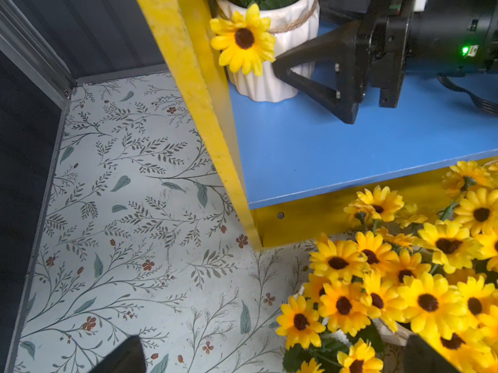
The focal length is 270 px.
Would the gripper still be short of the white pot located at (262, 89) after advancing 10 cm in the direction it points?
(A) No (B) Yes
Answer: (B)
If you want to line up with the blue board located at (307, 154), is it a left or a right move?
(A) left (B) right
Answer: (B)
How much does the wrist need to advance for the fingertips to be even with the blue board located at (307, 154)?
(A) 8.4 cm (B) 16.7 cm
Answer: (B)
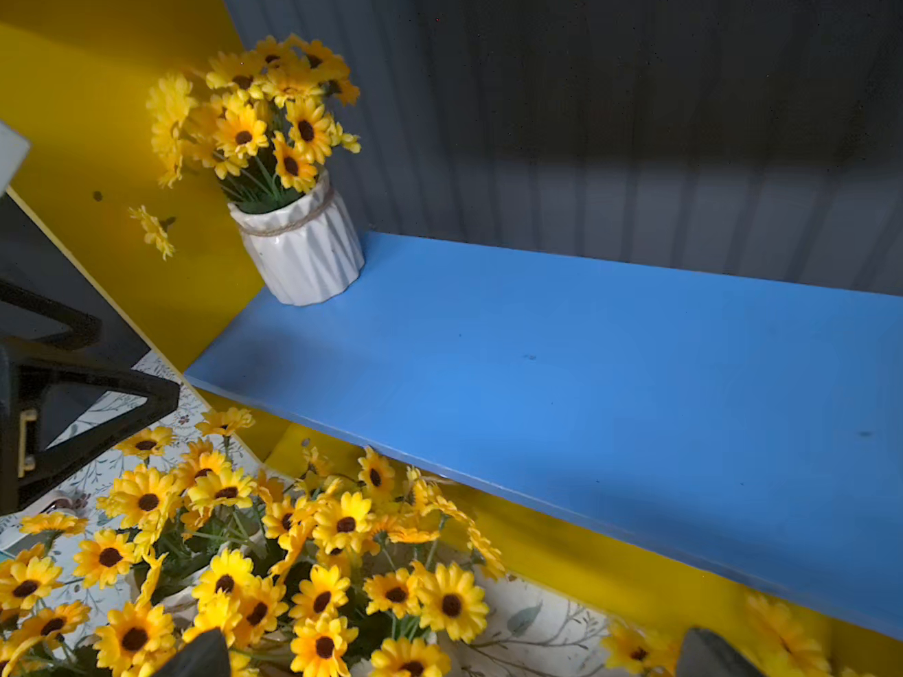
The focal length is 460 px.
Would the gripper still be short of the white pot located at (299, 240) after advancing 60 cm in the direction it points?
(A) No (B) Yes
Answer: (A)
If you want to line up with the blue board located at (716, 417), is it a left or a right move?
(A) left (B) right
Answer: (B)
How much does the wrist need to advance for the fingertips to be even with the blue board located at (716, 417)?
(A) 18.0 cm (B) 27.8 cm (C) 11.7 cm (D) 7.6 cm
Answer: (A)
